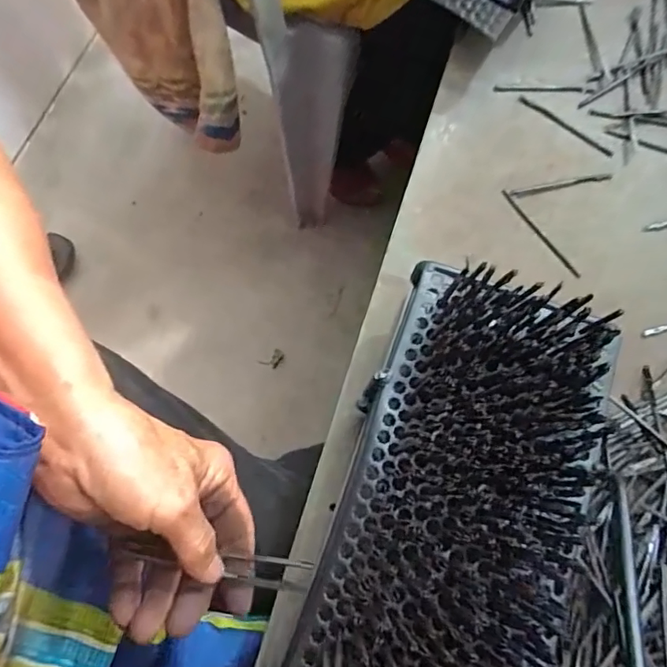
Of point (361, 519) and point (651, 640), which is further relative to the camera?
point (651, 640)

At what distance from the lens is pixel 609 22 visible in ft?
1.737

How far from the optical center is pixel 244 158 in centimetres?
111.2

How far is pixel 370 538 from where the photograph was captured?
310 millimetres

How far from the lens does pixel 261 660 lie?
0.366 m

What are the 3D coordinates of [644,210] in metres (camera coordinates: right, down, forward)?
(0.288, -0.114, 0.483)

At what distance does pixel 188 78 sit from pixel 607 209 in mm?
576

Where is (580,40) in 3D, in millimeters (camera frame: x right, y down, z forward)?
(247, -292, 521)

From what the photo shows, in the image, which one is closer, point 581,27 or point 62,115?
point 581,27

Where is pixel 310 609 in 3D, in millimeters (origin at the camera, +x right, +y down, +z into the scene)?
(-14, 161, 305)

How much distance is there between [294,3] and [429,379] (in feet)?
1.849

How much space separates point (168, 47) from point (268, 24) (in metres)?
0.154

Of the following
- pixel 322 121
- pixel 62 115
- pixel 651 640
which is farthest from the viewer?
pixel 62 115

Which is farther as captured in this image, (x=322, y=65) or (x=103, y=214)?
(x=103, y=214)

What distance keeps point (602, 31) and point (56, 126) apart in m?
1.084

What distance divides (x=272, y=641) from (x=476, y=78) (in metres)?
0.527

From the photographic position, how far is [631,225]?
1.575 feet

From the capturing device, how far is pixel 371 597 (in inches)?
11.78

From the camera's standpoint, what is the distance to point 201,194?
1.166 meters

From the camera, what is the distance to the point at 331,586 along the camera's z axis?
1.000ft

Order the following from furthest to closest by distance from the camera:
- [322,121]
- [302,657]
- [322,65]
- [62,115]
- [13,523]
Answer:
[62,115], [322,121], [322,65], [302,657], [13,523]

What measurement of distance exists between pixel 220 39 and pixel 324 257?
1.629ft

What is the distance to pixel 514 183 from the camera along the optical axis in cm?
48.5
